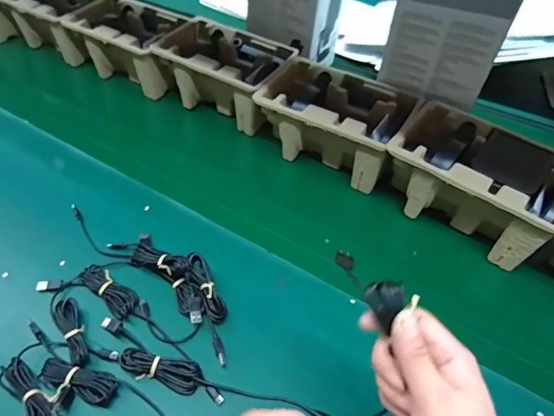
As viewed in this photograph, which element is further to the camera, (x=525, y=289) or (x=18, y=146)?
(x=18, y=146)

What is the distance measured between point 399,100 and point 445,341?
45.2cm

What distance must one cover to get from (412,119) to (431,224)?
0.16 meters

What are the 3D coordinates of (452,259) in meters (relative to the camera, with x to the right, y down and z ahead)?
(0.253, 0.075, 0.621)

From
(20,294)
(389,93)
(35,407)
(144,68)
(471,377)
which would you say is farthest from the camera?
(144,68)

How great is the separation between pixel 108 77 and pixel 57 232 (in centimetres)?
41.7

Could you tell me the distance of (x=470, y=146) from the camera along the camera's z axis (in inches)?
22.99

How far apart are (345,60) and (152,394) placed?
0.75 meters

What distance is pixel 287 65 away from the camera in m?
0.70

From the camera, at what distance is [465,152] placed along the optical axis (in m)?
0.57

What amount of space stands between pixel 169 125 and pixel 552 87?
0.76 m

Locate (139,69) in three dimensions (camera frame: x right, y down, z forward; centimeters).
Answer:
(-25.6, -25.3, 75.1)

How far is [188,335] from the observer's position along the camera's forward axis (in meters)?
0.48

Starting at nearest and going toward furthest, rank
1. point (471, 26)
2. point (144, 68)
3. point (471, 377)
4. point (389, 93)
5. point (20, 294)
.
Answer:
1. point (471, 377)
2. point (20, 294)
3. point (471, 26)
4. point (389, 93)
5. point (144, 68)

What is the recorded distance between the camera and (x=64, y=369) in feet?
1.43

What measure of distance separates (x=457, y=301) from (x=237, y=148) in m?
0.46

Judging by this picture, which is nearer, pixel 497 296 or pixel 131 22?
pixel 497 296

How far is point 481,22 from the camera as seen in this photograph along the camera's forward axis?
569mm

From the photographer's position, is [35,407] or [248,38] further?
[248,38]

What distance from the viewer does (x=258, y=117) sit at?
0.70m

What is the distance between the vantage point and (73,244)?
55.9 cm

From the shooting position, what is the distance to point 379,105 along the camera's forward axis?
2.121 ft

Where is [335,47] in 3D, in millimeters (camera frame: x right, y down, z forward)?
(120, -338, 897)
